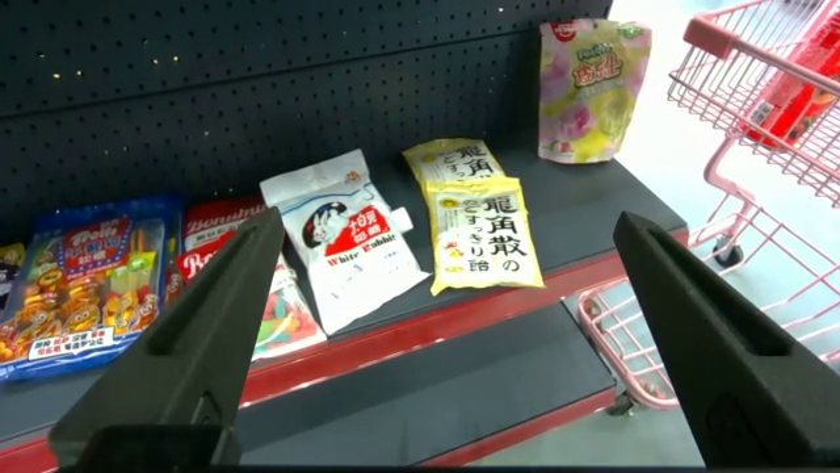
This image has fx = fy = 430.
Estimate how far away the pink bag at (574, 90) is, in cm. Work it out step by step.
True size ≈ 15.0 cm
Edge pixels: (540, 90), (638, 92)
Apparent size = √((638 − 540)² + (92 − 90)²) = 98 px
Distance from the camera = focal length × true size / apparent size = 430 × 15.0 / 98 = 65.8 cm
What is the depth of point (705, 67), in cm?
56.6
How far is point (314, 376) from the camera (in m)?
0.478
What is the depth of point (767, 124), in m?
0.536
